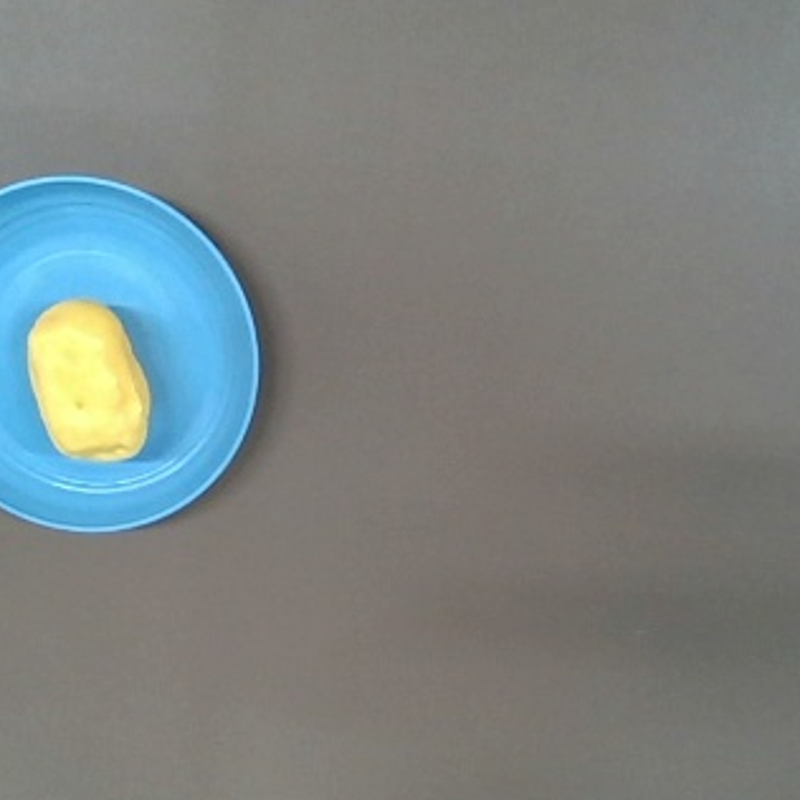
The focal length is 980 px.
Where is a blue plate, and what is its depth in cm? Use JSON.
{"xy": [41, 244], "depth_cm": 54.1}
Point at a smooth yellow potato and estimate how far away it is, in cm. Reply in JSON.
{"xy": [87, 373], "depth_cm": 51.6}
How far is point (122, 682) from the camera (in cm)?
62.3
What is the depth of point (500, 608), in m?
0.602
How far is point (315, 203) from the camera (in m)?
0.538
